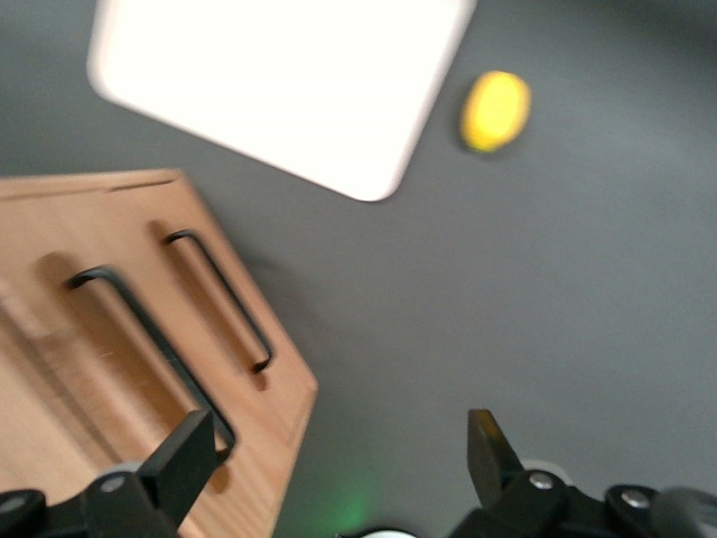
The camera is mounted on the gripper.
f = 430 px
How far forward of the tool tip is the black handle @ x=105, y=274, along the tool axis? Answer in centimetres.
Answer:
14.0
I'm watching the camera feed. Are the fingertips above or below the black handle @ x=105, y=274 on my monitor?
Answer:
below
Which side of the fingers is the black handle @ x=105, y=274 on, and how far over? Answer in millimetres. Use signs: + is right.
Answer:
-166
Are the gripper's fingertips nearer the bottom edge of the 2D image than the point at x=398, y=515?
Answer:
no
